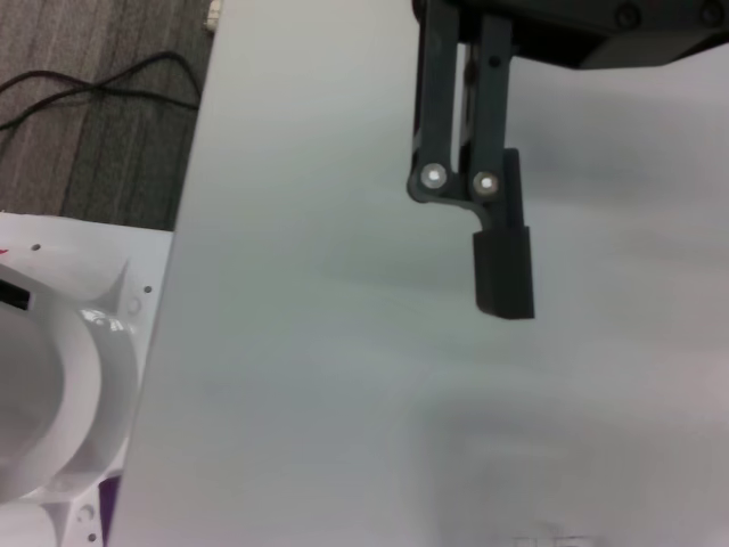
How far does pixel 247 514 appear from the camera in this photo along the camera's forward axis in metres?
0.207

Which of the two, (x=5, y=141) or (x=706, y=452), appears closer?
(x=706, y=452)

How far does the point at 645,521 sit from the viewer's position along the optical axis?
19.9 centimetres

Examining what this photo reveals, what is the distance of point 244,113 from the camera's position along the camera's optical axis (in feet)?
0.790

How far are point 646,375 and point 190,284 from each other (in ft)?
0.477

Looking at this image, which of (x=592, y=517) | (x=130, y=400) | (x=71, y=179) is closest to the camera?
(x=592, y=517)

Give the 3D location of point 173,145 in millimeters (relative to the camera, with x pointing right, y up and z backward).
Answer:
(-312, 204, -1089)

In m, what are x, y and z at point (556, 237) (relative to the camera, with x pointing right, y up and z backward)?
(0.059, 0.012, -0.222)

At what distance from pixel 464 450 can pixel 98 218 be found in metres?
0.986

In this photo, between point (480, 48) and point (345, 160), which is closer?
point (480, 48)

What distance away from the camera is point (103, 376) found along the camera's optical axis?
663 mm

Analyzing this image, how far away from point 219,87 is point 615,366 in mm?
162

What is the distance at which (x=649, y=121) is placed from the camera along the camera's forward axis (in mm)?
230

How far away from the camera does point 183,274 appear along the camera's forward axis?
22.7cm

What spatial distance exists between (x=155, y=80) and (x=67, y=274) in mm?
474

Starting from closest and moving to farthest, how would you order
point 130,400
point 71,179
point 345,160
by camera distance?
point 345,160 → point 130,400 → point 71,179

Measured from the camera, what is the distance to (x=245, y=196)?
23.3 centimetres

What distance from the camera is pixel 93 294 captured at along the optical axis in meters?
0.746

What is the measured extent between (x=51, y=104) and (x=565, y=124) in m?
1.090

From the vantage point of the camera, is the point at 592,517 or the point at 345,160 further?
the point at 345,160

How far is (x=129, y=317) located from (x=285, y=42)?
570 millimetres

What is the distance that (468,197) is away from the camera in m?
0.133

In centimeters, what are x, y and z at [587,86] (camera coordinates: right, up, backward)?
(7.3, 6.4, -23.5)
